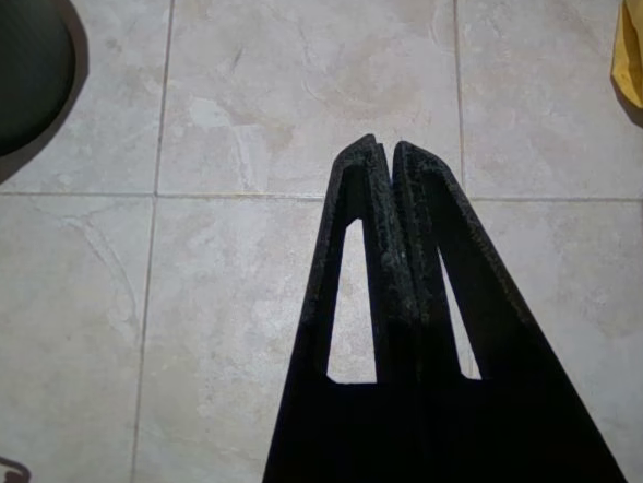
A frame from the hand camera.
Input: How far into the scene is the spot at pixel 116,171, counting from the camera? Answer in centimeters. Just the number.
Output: 71.2
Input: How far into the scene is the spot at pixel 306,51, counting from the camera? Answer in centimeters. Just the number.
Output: 73.1
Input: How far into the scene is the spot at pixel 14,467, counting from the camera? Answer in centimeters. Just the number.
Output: 65.5
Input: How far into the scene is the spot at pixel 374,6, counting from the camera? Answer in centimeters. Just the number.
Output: 73.9
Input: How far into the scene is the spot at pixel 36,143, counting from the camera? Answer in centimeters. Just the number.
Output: 72.2
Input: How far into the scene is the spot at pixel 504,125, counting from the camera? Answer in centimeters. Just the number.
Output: 70.8
